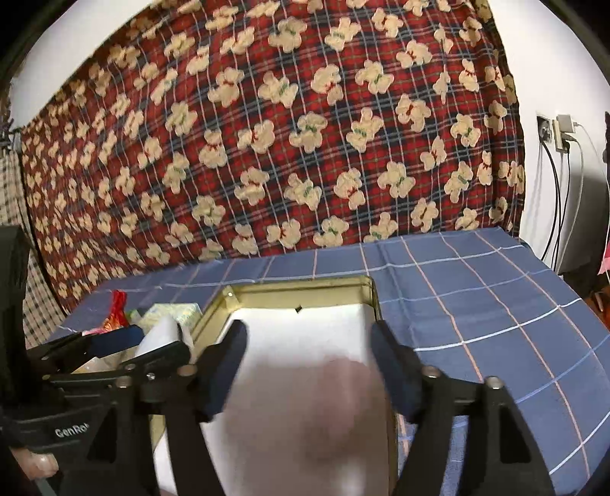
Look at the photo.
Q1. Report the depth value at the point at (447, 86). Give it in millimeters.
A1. approximately 304 mm

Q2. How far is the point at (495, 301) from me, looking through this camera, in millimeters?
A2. approximately 242 mm

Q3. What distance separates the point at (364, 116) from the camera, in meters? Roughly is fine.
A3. approximately 0.36 m

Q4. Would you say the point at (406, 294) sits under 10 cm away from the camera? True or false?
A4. false

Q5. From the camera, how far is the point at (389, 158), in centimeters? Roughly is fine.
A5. approximately 40 cm

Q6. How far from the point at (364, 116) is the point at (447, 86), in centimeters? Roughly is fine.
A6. approximately 20 cm

